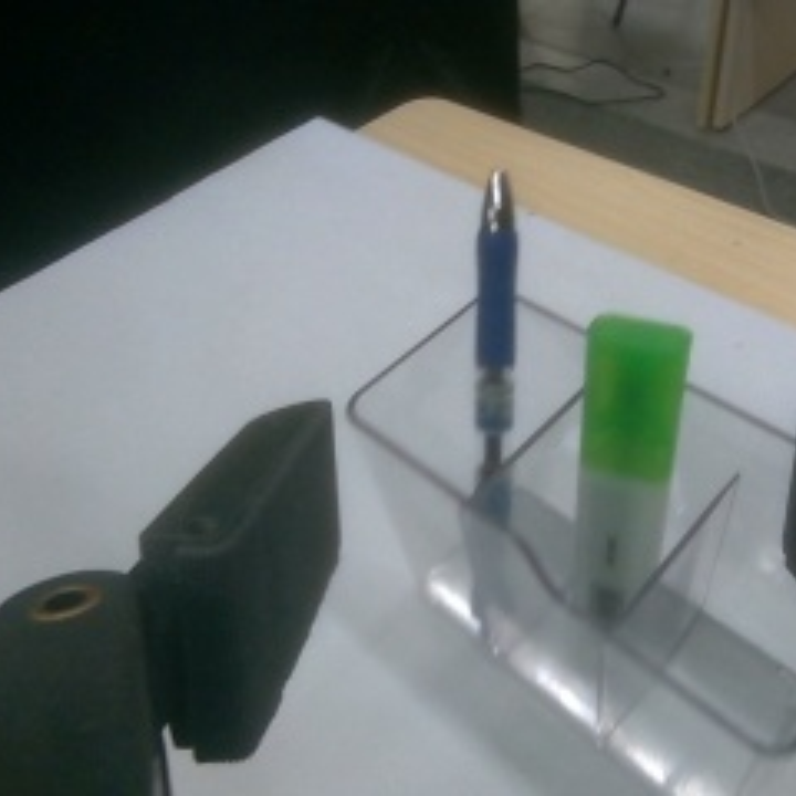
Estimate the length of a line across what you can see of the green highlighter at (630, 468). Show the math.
Physical size ~ 2.3 cm
Edge pixels: (580, 462), (669, 474)
Apparent size = sqrt((669 - 580)**2 + (474 - 462)**2) = 90 px
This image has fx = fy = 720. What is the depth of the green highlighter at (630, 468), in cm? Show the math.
Distance from the camera = focal length * physical size / apparent size = 720 * 2.3 / 90 = 18.4 cm
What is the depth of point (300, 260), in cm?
39.6
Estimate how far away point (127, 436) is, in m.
0.321
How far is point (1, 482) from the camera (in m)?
0.310
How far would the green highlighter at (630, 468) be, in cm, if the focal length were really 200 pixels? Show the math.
Distance from the camera = focal length * physical size / apparent size = 200 * 2.3 / 90 = 5.1 cm
